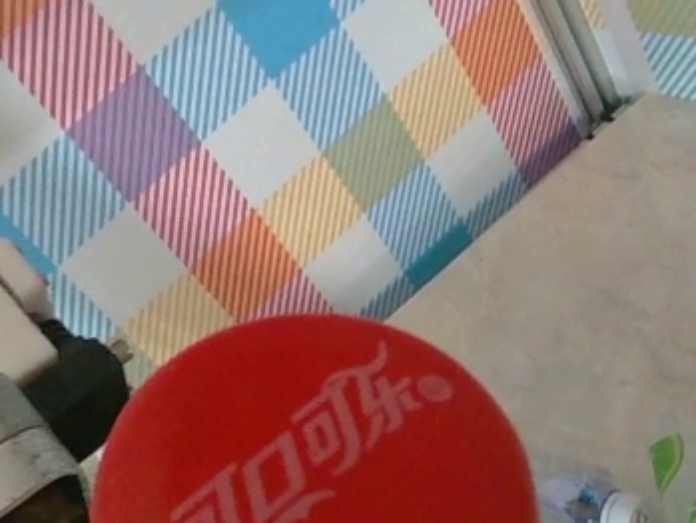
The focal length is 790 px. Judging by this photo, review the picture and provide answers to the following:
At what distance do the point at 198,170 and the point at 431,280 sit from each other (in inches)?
10.34

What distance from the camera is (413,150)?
0.833 metres

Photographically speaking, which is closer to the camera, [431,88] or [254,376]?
[254,376]

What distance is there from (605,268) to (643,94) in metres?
0.250

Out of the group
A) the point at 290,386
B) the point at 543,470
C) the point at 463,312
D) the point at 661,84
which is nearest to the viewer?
the point at 290,386

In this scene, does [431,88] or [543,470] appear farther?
[431,88]

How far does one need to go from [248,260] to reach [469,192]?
10.48 inches

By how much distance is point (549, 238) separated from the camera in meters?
0.765

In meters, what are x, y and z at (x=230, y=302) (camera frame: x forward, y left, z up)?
(0.788, 0.120, -0.042)

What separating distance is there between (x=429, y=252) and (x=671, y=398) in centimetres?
35.9

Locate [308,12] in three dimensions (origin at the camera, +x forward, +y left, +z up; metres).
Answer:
(0.730, 0.038, 0.229)

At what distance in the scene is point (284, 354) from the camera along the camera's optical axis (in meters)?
0.065

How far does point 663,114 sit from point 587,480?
41.8 cm

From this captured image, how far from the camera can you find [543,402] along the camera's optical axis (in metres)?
0.629

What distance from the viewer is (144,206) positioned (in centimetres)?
71.4

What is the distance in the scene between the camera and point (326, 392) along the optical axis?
6.2 cm

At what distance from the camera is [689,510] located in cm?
44.7

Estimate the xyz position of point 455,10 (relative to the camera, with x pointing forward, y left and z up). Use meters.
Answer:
(0.803, -0.107, 0.251)

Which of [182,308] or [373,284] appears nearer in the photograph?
[182,308]

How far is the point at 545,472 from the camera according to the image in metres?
0.582

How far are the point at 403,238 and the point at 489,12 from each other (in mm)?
248

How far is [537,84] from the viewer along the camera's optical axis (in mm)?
882

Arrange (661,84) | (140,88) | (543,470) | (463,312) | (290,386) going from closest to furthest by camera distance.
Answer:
(290,386) < (543,470) < (140,88) < (463,312) < (661,84)
